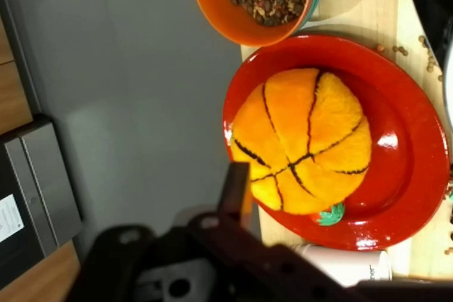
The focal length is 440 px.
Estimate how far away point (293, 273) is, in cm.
8.8
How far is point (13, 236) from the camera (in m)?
2.353
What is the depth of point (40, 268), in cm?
256.4
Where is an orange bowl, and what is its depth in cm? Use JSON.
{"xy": [228, 18], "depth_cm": 42.6}
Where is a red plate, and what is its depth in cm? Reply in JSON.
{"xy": [390, 207], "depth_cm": 47.9}
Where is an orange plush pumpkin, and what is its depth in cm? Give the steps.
Position in the image: (300, 136)
Opposite edges: (268, 80), (336, 202)
Span in the image = sqrt((336 - 268)**2 + (202 - 80)**2) = 140 px
Actual span ~ 13.4 cm
Distance = focal length * actual span / span in the image = 440 * 13.4 / 140 = 42.1 cm
